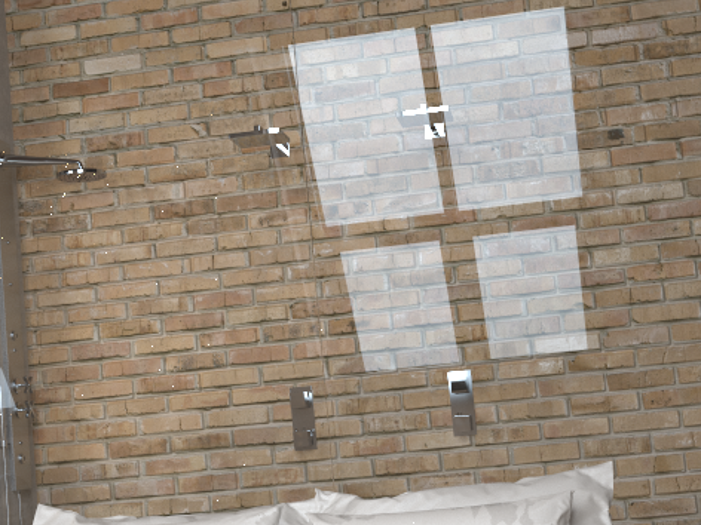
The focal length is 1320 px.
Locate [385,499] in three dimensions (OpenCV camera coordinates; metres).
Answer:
(0.10, 0.67, 3.70)

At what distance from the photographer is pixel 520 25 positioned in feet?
13.5

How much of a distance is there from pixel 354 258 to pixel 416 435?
0.58m

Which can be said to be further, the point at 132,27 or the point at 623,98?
the point at 132,27

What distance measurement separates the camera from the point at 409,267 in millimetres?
4074

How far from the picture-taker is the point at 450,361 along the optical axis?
4.02 m

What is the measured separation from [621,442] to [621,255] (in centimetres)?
56

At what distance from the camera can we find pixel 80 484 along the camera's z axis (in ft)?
13.7

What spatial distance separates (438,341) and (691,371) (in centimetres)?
76

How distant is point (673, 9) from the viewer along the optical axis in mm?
4025

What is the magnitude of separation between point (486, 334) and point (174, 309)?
992 millimetres

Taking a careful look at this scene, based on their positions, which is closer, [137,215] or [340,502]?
[340,502]

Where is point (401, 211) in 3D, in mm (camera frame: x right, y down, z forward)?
(159, -159, 4096)

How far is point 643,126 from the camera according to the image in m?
4.00

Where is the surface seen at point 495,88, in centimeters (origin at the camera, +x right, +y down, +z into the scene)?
(45, -54, 409)

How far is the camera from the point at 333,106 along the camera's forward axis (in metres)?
4.17

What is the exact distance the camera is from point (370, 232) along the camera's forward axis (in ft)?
13.5

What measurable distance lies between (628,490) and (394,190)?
3.79ft

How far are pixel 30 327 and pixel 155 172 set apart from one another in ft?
2.11

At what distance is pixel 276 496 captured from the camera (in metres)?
4.06

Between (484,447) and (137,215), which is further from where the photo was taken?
(137,215)
